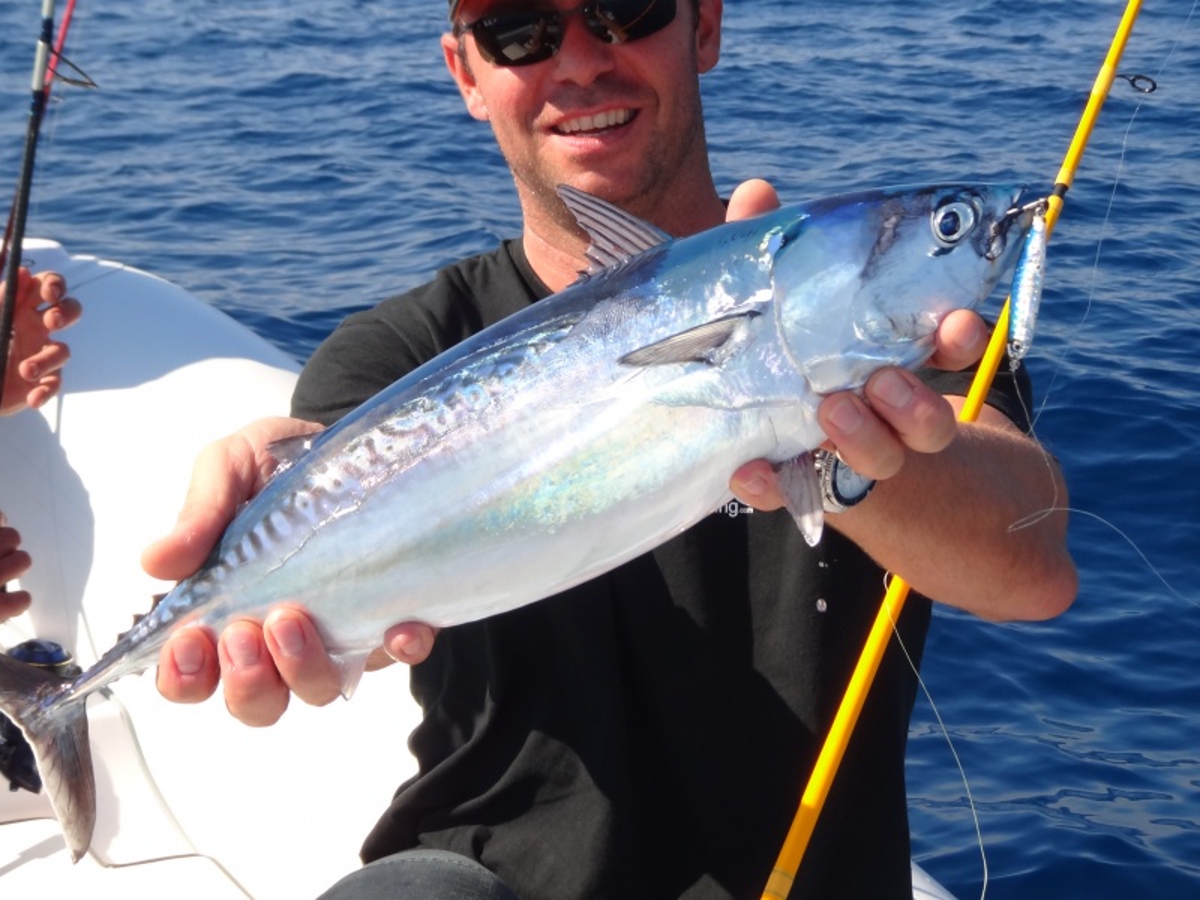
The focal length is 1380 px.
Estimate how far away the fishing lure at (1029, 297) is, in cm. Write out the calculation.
Opposite edges: (1039, 209), (1013, 368)
Real size ≈ 23.9 cm
Size in the image = sqrt((1039 - 1013)^2 + (368 - 209)^2) = 161 px
Depth = focal length * real size / size in the image = 1380 * 23.9 / 161 = 204.9 cm
